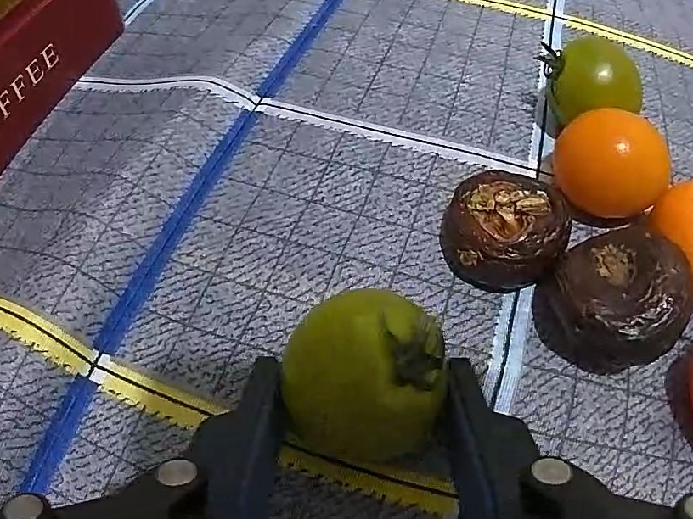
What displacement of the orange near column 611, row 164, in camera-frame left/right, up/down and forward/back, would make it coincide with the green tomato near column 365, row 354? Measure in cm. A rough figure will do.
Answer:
Left 7 centimetres / down 4 centimetres / back 4 centimetres
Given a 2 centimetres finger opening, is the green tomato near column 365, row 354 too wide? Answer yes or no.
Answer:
Yes
